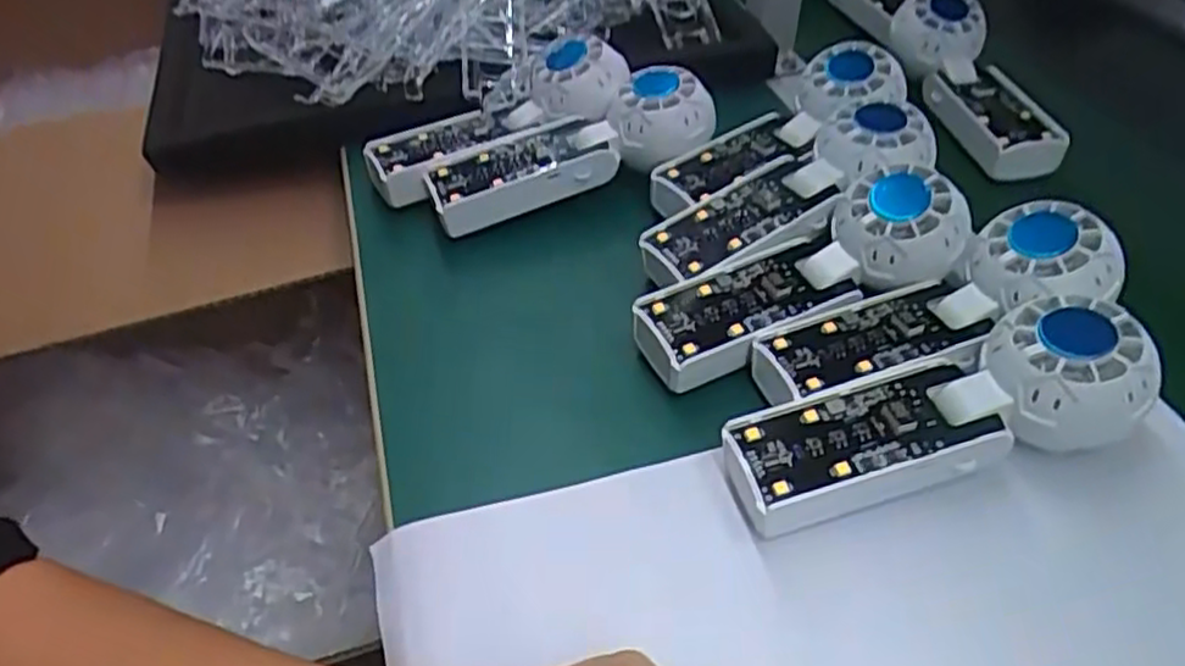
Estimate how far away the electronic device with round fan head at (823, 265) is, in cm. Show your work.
Edges: (635, 344), (965, 196)
Real span ≈ 17.4 cm
Span in pixels = √((965 - 635)² + (344 - 196)²) = 362 px
Focal length ≈ 840 px
Depth = focal length · real span / span in pixels = 840 · 17.4 / 362 = 40.4 cm
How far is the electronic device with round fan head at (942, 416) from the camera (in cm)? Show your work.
Edges: (724, 469), (1158, 347)
Real span ≈ 18.2 cm
Span in pixels = √((1158 - 724)² + (469 - 347)²) = 451 px
Depth = focal length · real span / span in pixels = 840 · 18.2 / 451 = 33.9 cm
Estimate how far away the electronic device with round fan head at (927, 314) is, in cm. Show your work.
Edges: (758, 390), (1113, 230)
Real span ≈ 17.8 cm
Span in pixels = √((1113 - 758)² + (390 - 230)²) = 389 px
Depth = focal length · real span / span in pixels = 840 · 17.8 / 389 = 38.4 cm
